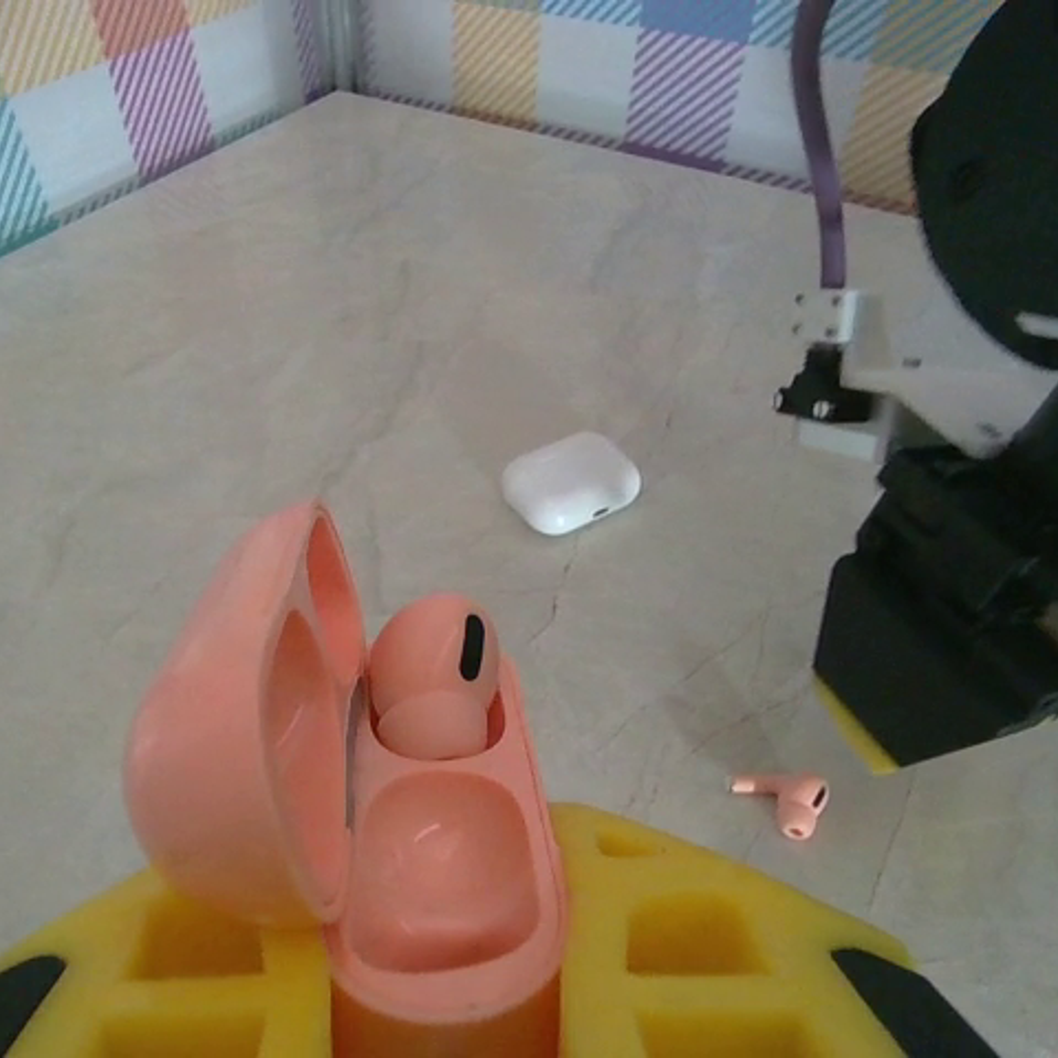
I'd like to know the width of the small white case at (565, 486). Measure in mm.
Approximately 58 mm

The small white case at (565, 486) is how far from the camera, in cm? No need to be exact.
Approximately 38 cm

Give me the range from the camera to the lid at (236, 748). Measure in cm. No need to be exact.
Approximately 6 cm

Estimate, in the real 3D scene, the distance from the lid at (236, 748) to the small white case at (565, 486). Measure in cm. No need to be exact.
Approximately 33 cm

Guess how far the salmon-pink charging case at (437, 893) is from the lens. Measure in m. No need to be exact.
Approximately 0.07 m

